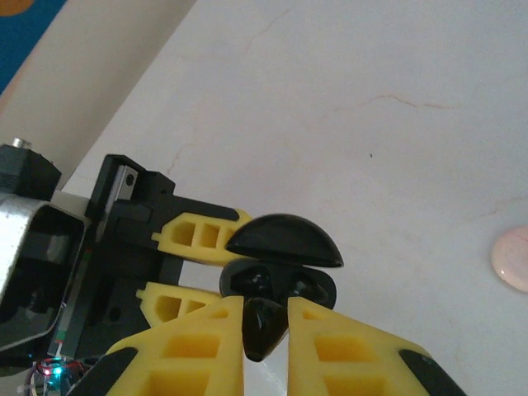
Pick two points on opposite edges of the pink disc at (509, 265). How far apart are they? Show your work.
Physical size ≈ 4.1 cm
Edges: (509, 230), (509, 285)
Size in pixels = 285 - 230 = 55 px
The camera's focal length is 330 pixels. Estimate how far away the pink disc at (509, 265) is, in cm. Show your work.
Depth = focal length * physical size / size in pixels = 330 * 4.1 / 55 = 24.6 cm
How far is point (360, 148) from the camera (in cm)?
34.1
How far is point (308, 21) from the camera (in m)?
0.43
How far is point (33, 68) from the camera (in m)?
0.51
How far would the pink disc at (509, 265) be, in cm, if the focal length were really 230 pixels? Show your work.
Depth = focal length * physical size / size in pixels = 230 * 4.1 / 55 = 17.1 cm
